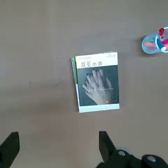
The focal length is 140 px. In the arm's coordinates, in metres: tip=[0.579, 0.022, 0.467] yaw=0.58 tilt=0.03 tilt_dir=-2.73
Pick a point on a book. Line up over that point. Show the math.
Book: at (97, 81)
Going straight down, the gripper lands at: (69, 85)
Offset right in the image: about 0.119 m
Offset up in the image: about 0.024 m
Image right, in the arm's axes = (cos(yaw), sin(yaw)) = (cos(0.58), sin(0.58)) = (0.836, 0.548)
Image up, in the arm's axes = (-sin(yaw), cos(yaw)) = (-0.548, 0.836)
Move = offset right * image right + offset up * image up = 0.119 * (0.836, 0.548) + 0.024 * (-0.548, 0.836) = (0.086, 0.085) m
Goal = tip + move = (0.579, 0.022) + (0.086, 0.085) = (0.665, 0.107) m
Length of the move = sqrt(0.086^2 + 0.085^2) = 0.121 m
Lined up before the move (within 0.02 m)? 0.121 >= 0.02, so no
